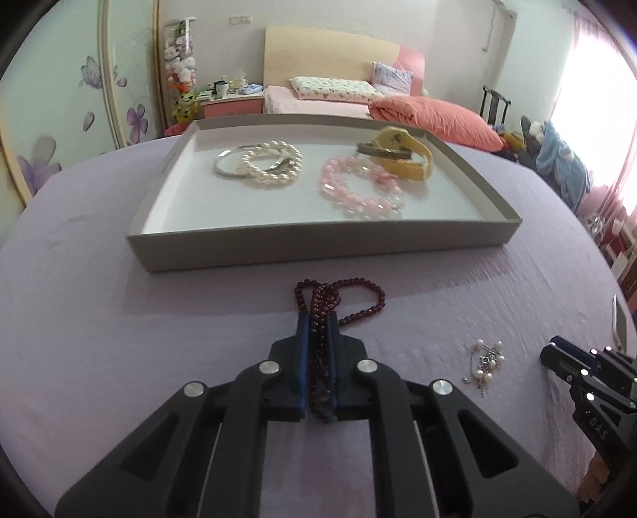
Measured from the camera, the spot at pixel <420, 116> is 93.9cm away.
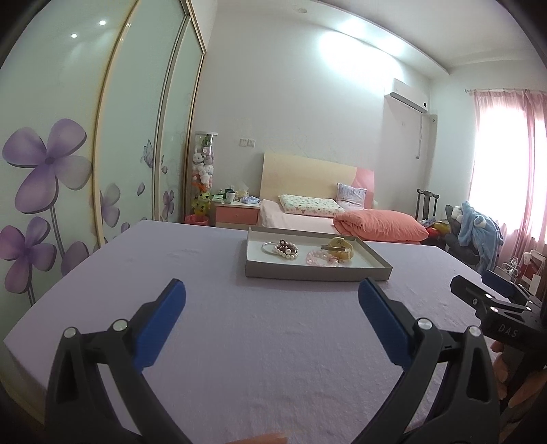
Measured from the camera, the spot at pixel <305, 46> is 196.1cm away.
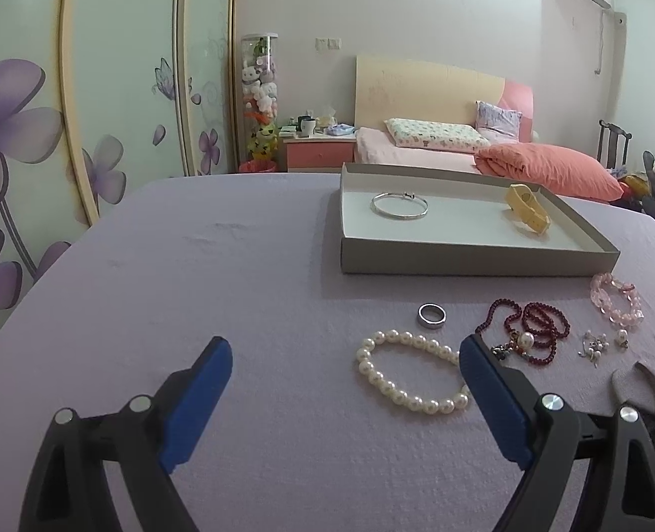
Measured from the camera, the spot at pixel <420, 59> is 179.2cm away.
